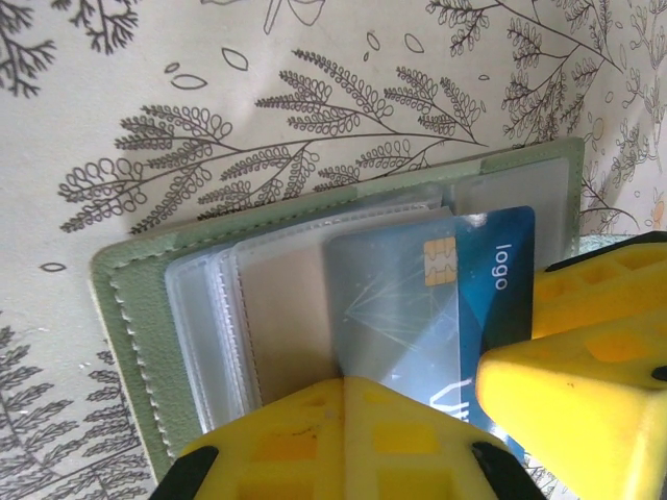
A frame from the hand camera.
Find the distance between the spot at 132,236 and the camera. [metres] 0.073 m
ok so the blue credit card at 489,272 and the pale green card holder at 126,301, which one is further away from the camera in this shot the blue credit card
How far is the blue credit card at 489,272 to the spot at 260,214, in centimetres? 5.7 cm
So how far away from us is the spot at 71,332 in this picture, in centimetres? 7.0 cm
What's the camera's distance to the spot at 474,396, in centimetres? 10.8 cm
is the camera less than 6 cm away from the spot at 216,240 no
